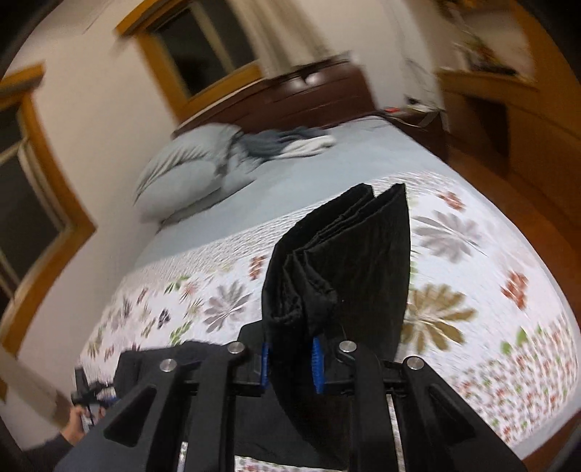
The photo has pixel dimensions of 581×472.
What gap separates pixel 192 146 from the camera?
108.9cm

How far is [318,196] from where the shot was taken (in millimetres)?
842

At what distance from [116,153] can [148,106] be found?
0.564 meters

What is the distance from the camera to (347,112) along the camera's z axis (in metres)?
1.495

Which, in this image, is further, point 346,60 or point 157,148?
point 157,148

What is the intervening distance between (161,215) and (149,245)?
0.291m

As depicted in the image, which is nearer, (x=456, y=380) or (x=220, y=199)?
(x=456, y=380)

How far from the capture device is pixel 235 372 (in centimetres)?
6.7

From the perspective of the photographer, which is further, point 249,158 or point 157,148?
point 157,148

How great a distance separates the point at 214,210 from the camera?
4.101 ft

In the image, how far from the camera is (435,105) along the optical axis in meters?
1.367

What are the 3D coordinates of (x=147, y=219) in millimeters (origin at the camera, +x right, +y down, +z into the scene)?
(-935, -189, 1248)

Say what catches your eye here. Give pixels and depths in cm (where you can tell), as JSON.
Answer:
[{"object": "grey pillow", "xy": [189, 181], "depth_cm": 110.8}, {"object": "bedspread", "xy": [472, 290], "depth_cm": 30.5}, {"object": "pants", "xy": [345, 276]}, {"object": "dark wooden headboard", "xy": [320, 90], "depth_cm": 143.7}]

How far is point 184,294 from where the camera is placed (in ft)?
2.436

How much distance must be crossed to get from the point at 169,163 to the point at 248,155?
53.8 cm

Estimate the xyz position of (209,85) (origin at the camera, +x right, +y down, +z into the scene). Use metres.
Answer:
(-0.761, -1.531, 1.595)

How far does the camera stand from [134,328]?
69.5cm

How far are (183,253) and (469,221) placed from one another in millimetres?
1130
